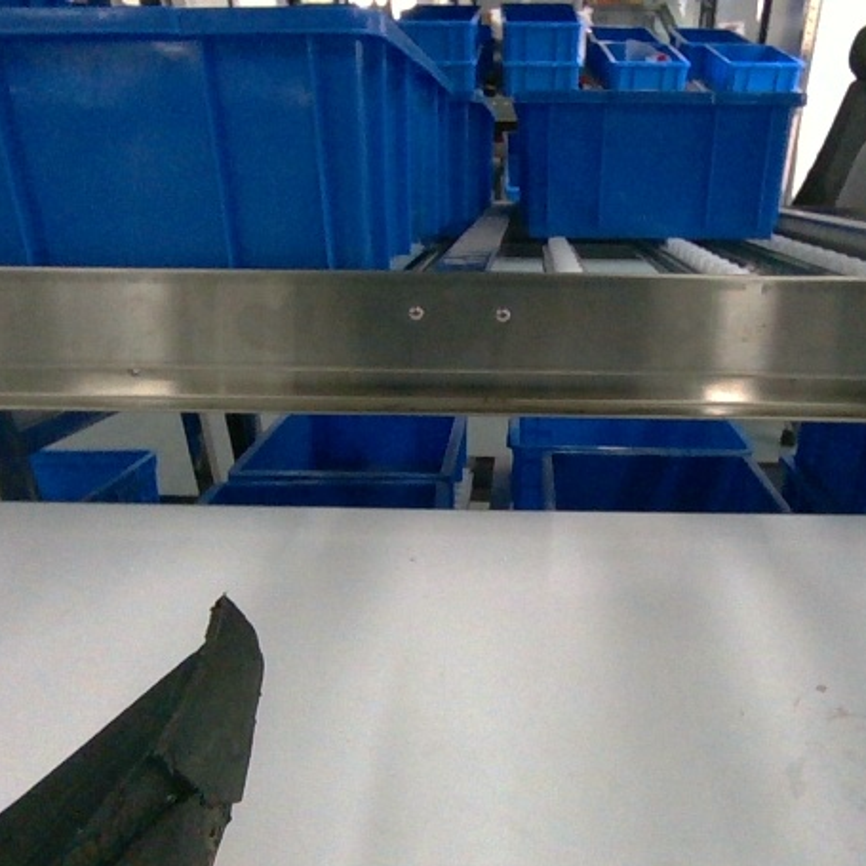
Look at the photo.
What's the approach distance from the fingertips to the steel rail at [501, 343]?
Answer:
about 423 millimeters
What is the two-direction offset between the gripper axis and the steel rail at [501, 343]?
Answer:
left: 15 millimeters; down: 122 millimeters
